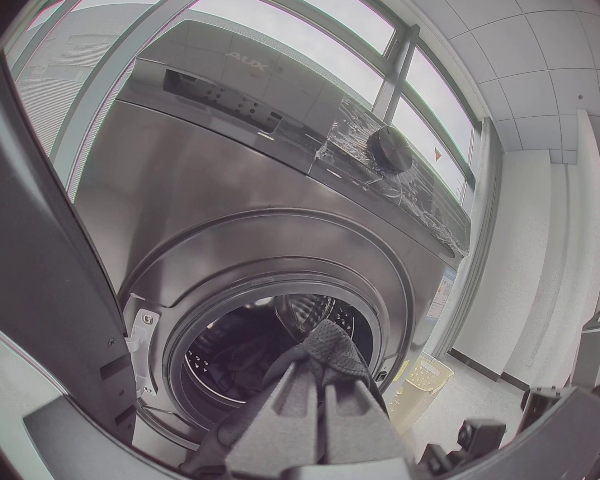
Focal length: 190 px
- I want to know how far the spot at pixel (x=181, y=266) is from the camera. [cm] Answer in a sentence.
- Measured from the camera, the spot at pixel (x=181, y=266) is 15.4 centimetres away.
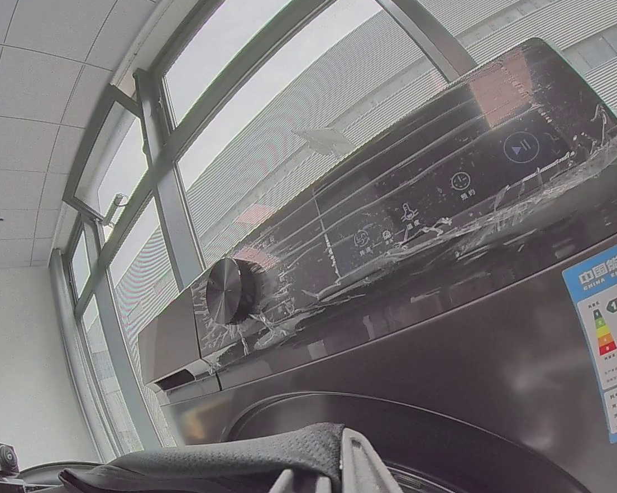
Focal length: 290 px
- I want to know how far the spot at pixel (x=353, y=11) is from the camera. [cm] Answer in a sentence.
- Measured from the camera, the spot at pixel (x=353, y=11) is 104.0 centimetres away.
